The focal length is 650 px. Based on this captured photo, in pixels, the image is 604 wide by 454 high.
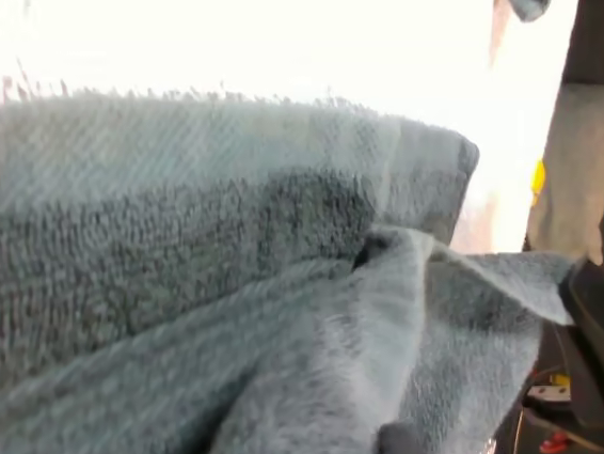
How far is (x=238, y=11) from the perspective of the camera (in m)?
0.149

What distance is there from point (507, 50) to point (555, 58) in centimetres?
17.9

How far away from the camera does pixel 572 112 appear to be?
34.68 inches

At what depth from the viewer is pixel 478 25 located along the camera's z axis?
0.321 meters

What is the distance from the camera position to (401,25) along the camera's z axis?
236 mm

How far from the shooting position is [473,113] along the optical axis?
0.355 meters

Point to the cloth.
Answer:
(239, 293)

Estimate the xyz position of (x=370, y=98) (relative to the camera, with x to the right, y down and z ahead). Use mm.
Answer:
(24, -45, 227)

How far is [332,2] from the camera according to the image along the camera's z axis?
0.187 meters

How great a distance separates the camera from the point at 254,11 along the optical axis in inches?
6.09

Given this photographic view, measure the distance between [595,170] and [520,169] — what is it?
438 millimetres

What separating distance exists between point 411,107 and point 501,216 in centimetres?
27.5

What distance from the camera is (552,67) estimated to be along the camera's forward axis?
0.539 m

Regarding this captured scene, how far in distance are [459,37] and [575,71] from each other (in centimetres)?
70.4

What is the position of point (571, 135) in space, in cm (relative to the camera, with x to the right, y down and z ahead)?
(36.9, -12.6, 88.6)
